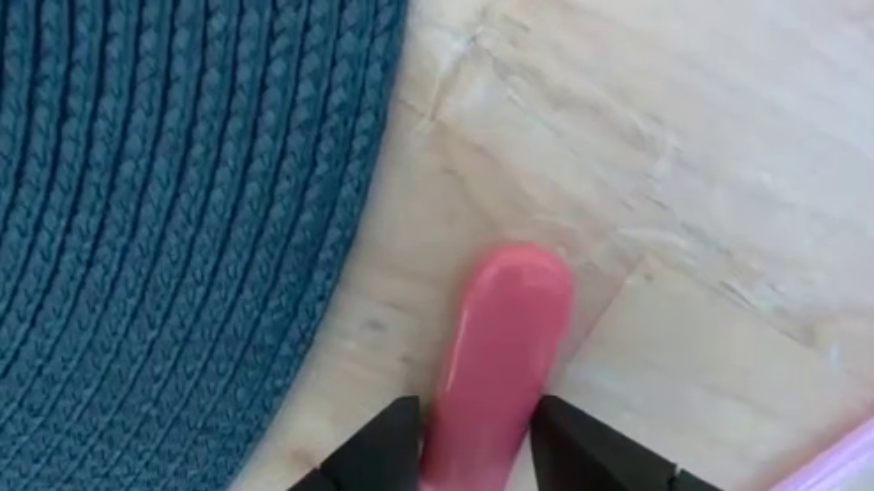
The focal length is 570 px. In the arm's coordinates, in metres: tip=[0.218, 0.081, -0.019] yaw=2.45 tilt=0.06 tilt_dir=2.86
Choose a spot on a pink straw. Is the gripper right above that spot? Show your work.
Pink straw: at (873, 442)
Spot straight below the gripper: (472, 419)
Gap right in the picture: about 0.075 m
Gap up in the picture: about -0.003 m
Picture right, in the arm's axes = (cos(yaw), sin(yaw)) = (cos(2.45), sin(2.45)) = (-0.770, 0.638)
Picture up, in the arm's axes = (-sin(yaw), cos(yaw)) = (-0.638, -0.770)
Move = gap right * picture right + gap up * picture up = 0.075 * (-0.770, 0.638) + (-0.003) * (-0.638, -0.770) = (-0.056, 0.050) m
Goal = tip + move = (0.218, 0.081) + (-0.056, 0.050) = (0.162, 0.131) m
Distance to move = sqrt((-0.056)^2 + 0.050^2) = 0.075 m
Lined up (within 0.02 m)? 0.075 >= 0.02, so no
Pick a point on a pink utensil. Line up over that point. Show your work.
Pink utensil: at (497, 334)
Spot straight below the gripper: (472, 419)
Gap right in the picture: about 0.003 m
Gap up in the picture: about 0.020 m
Picture right, in the arm's axes = (cos(yaw), sin(yaw)) = (cos(2.45), sin(2.45)) = (-0.770, 0.638)
Picture up, in the arm's axes = (-sin(yaw), cos(yaw)) = (-0.638, -0.770)
Move = gap right * picture right + gap up * picture up = 0.003 * (-0.770, 0.638) + 0.020 * (-0.638, -0.770) = (-0.015, -0.013) m
Goal = tip + move = (0.218, 0.081) + (-0.015, -0.013) = (0.203, 0.068) m
Distance to move = sqrt((-0.015)^2 + (-0.013)^2) = 0.01985 m
Lined up already (within 0.02 m)? 0.01985 < 0.02, so yes
